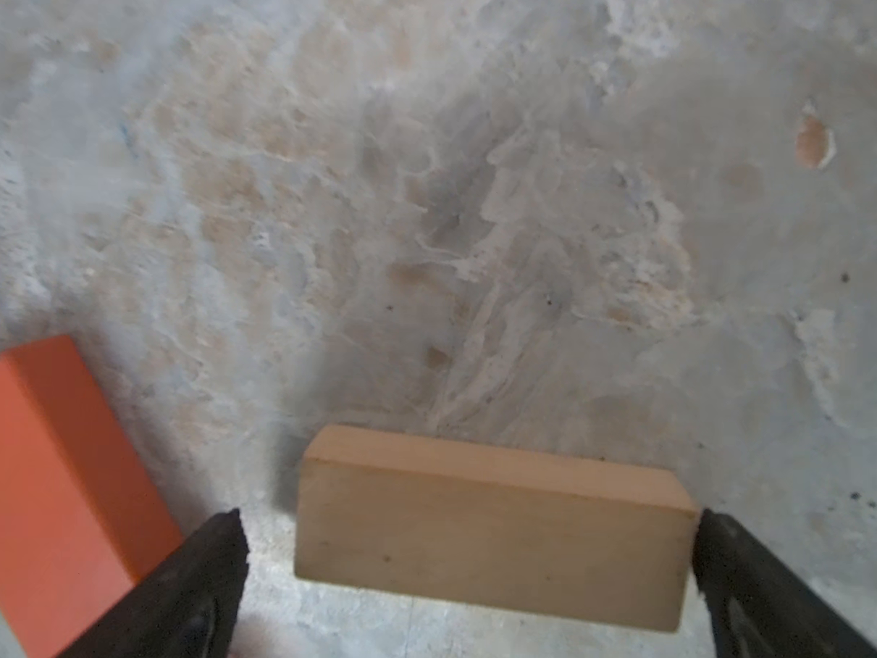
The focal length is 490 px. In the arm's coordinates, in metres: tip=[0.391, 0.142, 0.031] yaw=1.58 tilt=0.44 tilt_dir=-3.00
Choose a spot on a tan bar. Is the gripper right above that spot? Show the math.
Tan bar: pixel (496, 537)
Spot straight below the gripper: (461, 544)
Gap right in the image ~ 0.007 m
Gap up in the image ~ 0.002 m
Image right, in the arm's axes = (cos(yaw), sin(yaw)) = (cos(1.58), sin(1.58)) = (-0.009, 1.000)
Image up, in the arm's axes = (-sin(yaw), cos(yaw)) = (-1.000, -0.009)
Move = gap right * image right + gap up * image up = 0.007 * (-0.009, 1.000) + 0.002 * (-1.000, -0.009) = (-0.002, 0.007) m
Target = tip + move = (0.391, 0.142) + (-0.002, 0.007) = (0.389, 0.149) m
Length of the move = sqrt((-0.002)**2 + 0.007**2) = 0.007 m
Lined up (within 0.02 m)? 0.007 < 0.02, so yes
